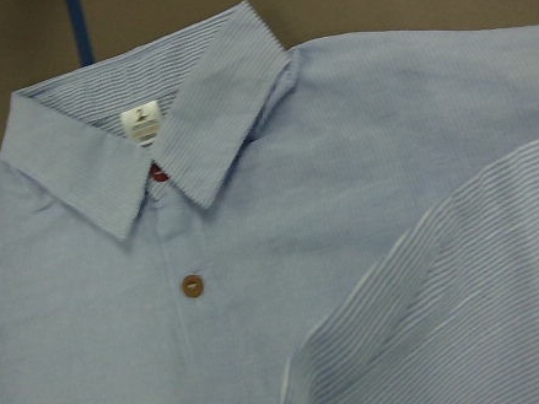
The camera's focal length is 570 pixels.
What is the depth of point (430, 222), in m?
0.244
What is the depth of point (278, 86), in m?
0.321
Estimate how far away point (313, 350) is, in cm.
20.8
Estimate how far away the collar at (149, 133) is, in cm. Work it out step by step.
Actual size ≈ 17.4 cm
Edges: (34, 179), (295, 77)
Size in pixels = √((295 − 34)² + (179 − 77)²) = 280 px
Distance = focal length × actual size / size in pixels = 570 × 17.4 / 280 = 35.4 cm
